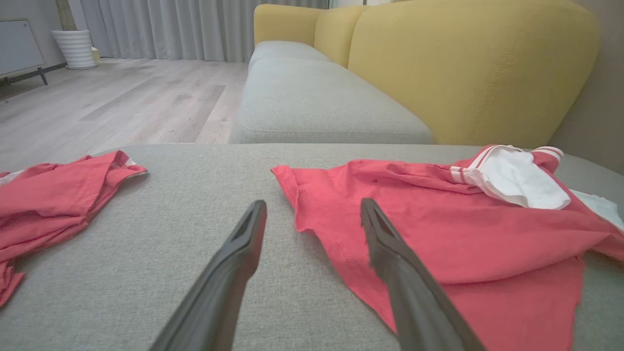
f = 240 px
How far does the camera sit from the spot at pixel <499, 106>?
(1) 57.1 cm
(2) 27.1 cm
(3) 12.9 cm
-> 1
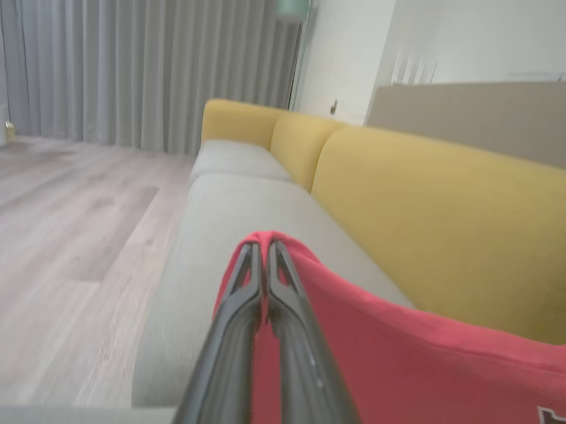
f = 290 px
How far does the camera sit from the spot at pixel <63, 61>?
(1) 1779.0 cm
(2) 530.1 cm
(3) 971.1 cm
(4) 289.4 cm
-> 4
